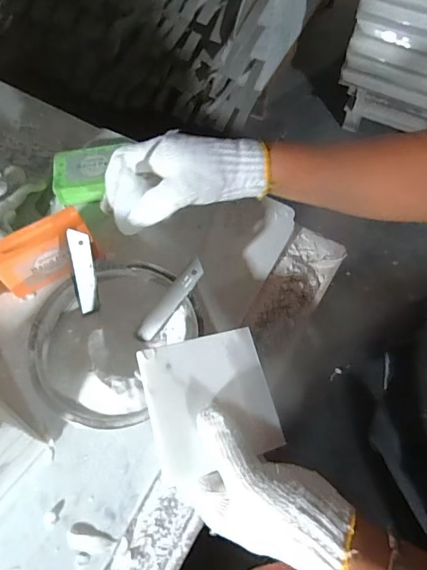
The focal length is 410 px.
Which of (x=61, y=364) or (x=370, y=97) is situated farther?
(x=370, y=97)

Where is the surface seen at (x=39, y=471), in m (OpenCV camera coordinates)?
(-0.144, 0.154, 0.352)

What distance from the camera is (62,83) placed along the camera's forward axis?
152.4 cm

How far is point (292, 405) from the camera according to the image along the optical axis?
21.05 inches

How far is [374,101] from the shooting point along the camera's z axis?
143.8 cm

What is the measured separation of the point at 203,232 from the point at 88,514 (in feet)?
0.924

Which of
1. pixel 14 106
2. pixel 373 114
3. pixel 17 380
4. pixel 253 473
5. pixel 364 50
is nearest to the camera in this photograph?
pixel 253 473

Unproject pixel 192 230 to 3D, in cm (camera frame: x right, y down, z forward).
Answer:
(-2.4, -6.1, 45.8)

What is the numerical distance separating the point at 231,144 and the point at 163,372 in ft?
0.672

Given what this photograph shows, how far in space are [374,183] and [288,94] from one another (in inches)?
61.07

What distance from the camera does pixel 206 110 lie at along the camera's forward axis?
1475mm

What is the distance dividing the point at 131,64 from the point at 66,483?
1.493 m

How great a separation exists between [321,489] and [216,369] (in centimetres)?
11.5

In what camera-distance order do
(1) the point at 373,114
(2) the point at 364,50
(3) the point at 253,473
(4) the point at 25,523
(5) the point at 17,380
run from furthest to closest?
(1) the point at 373,114
(2) the point at 364,50
(5) the point at 17,380
(4) the point at 25,523
(3) the point at 253,473

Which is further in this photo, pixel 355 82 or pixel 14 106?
pixel 355 82

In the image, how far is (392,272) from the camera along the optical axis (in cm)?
127.6

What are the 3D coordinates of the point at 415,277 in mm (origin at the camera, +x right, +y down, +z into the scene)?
(618, -26, 1260)

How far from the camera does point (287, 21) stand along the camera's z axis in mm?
1376

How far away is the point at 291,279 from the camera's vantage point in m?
0.444

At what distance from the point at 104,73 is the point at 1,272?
1.373 m

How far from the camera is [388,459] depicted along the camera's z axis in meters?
0.424

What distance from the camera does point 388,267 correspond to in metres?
1.275

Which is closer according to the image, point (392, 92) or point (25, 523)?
point (25, 523)
